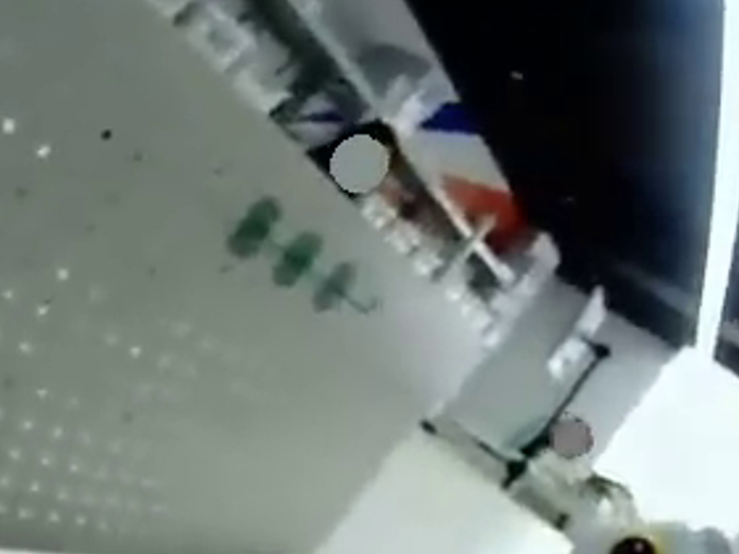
The spot at (592, 404) has a depth from the camera of 518 cm.
The spot at (560, 127) has a depth from the camera of 366 cm.
The spot at (299, 225) has a depth from the camera of 40 cm.
The spot at (679, 352) has a depth from the camera of 499 cm.
The spot at (700, 370) has a depth from the camera of 478 cm.
The spot at (278, 54) has a depth from the camera of 295 cm.
Along the camera's viewing axis, the spot at (539, 275) is 523 cm out.
